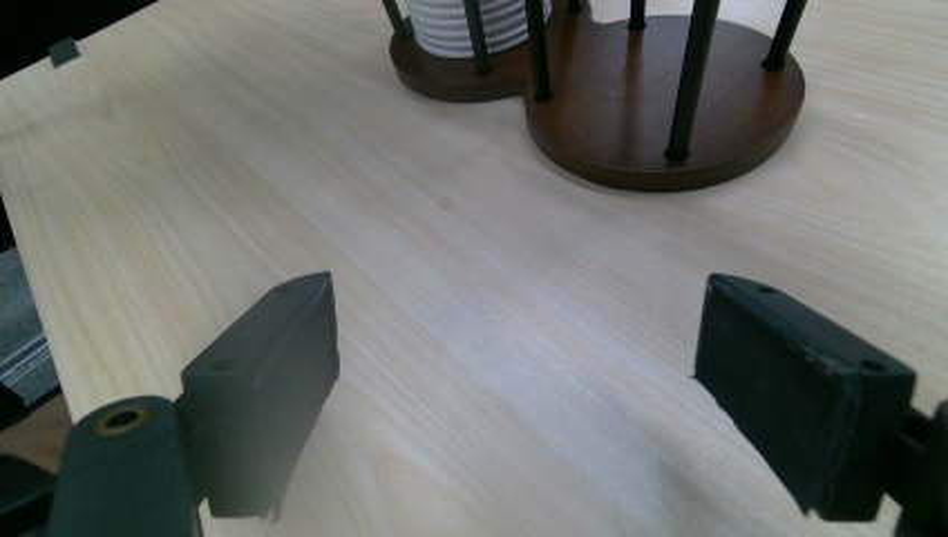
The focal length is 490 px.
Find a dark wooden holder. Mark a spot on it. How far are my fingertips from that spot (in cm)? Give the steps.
Where the fingertips would meet: at (511, 296), depth ≈ 11.2 cm
Dark wooden holder: at (600, 128), depth ≈ 18.9 cm
Forward = object depth − fingertip depth = 18.9 − 11.2 = 7.7 cm
Right of the fingertips ≈ 4.1 cm
Down from the fingertips ≈ -6.1 cm
Total distance = √(forward² + right² + down²) = √(7.7² + 4.1² + (-6.1)²) = 10.6 cm
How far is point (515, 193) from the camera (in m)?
0.192
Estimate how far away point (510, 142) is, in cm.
21.1
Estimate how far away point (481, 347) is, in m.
0.154
